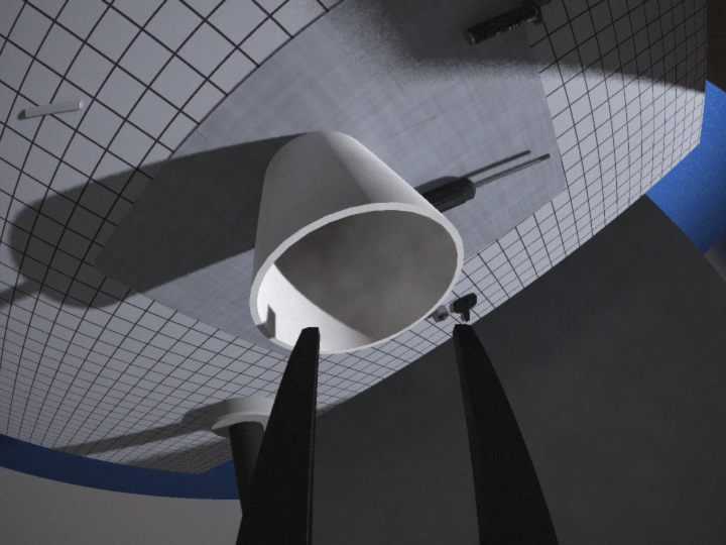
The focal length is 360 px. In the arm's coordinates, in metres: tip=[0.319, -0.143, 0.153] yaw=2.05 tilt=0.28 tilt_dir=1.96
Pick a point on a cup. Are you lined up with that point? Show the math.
Cup: at (349, 256)
Where the gripper would land: (331, 191)
Error right in the picture ~ 0.002 m
Error up in the picture ~ -0.026 m
Picture right, in the arm's axes = (cos(yaw), sin(yaw)) = (cos(2.05), sin(2.05)) = (-0.461, 0.887)
Picture up, in the arm's axes = (-sin(yaw), cos(yaw)) = (-0.887, -0.461)
Move = error right * picture right + error up * picture up = 0.002 * (-0.461, 0.887) + (-0.026) * (-0.887, -0.461) = (0.022, 0.014) m
Goal = tip + move = (0.319, -0.143) + (0.022, 0.014) = (0.341, -0.129) m
Distance to move = sqrt(0.022**2 + 0.014**2) = 0.026 m
Lined up (within 0.02 m)? 0.026 >= 0.02, so no
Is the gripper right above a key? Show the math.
Key: at (465, 305)
Where the gripper would land: (331, 191)
Error right in the picture ~ 0.128 m
Error up in the picture ~ -0.166 m
Picture right, in the arm's axes = (cos(yaw), sin(yaw)) = (cos(2.05), sin(2.05)) = (-0.461, 0.887)
Picture up, in the arm's axes = (-sin(yaw), cos(yaw)) = (-0.887, -0.461)
Move = error right * picture right + error up * picture up = 0.128 * (-0.461, 0.887) + (-0.166) * (-0.887, -0.461) = (0.088, 0.190) m
Goal = tip + move = (0.319, -0.143) + (0.088, 0.190) = (0.407, 0.047) m
Distance to move = sqrt(0.088**2 + 0.190**2) = 0.209 m
Lined up (within 0.02 m)? 0.209 >= 0.02, so no
